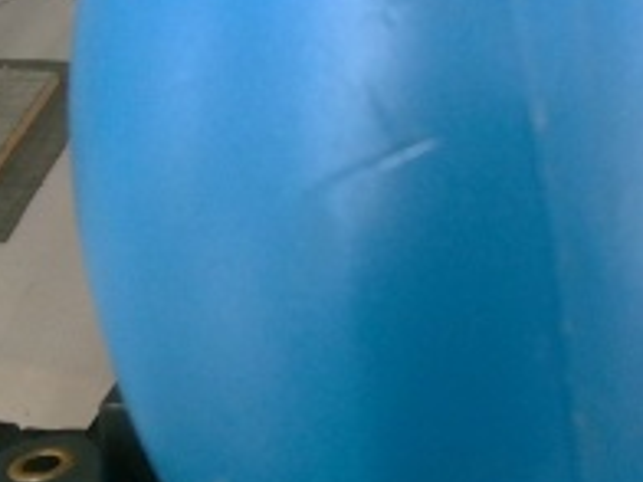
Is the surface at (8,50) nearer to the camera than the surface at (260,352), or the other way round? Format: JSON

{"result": "surface at (260,352)"}

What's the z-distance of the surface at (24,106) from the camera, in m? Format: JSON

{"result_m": 1.631}

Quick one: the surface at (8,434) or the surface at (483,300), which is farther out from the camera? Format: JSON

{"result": "surface at (8,434)"}

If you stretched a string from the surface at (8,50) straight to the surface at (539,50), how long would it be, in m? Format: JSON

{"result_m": 2.005}

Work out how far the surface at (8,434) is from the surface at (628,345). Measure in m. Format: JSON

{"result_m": 0.418}

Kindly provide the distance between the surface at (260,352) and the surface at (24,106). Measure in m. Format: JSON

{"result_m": 1.734}

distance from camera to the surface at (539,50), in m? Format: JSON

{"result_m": 0.048}

